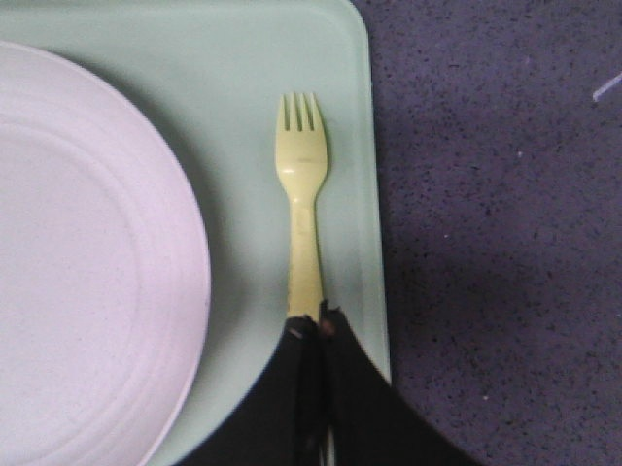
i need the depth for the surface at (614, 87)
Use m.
0.255 m.
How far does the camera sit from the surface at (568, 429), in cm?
23.1 cm.
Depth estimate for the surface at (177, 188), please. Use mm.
214 mm.
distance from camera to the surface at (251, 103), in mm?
245 mm.
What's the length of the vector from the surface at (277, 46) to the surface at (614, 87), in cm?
17.9 cm.
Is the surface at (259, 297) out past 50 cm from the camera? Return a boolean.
False
